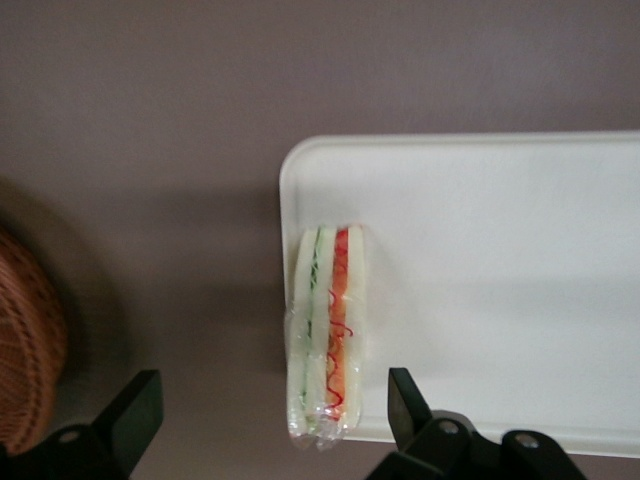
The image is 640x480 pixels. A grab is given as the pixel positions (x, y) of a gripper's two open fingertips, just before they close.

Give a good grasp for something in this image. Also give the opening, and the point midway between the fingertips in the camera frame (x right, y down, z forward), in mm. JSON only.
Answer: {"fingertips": [[267, 371], [389, 368]], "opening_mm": 83, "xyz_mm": [3, 84, 261]}

